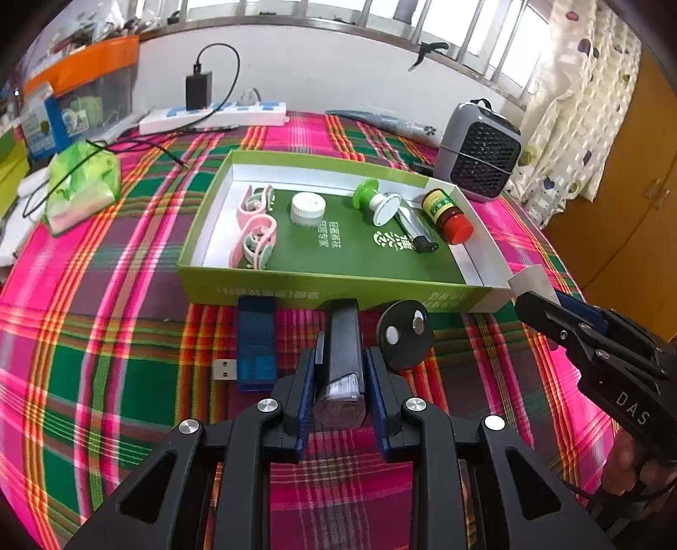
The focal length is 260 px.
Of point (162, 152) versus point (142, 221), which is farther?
point (162, 152)

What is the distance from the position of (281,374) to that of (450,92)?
760 millimetres

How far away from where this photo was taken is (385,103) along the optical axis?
532mm

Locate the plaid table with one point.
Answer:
(105, 347)

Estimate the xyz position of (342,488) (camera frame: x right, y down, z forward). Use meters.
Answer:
(0.002, 0.101, 0.103)

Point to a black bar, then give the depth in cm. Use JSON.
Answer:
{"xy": [342, 338], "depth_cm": 11.4}

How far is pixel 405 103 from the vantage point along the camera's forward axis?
53.4 centimetres

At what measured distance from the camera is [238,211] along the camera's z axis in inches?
7.19

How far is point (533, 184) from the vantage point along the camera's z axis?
0.657 metres

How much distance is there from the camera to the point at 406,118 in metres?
0.569

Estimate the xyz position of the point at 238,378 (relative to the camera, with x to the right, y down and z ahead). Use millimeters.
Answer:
(-49, 44, 116)

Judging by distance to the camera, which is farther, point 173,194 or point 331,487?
point 173,194

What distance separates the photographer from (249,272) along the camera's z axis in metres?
0.128

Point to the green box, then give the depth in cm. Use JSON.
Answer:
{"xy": [338, 292], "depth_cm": 14.9}

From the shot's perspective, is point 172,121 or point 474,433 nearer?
point 474,433

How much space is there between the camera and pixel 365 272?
0.192m

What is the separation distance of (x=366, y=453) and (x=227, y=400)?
0.257ft

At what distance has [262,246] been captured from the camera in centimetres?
16.2

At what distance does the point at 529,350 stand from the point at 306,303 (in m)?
0.198

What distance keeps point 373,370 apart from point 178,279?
140 millimetres
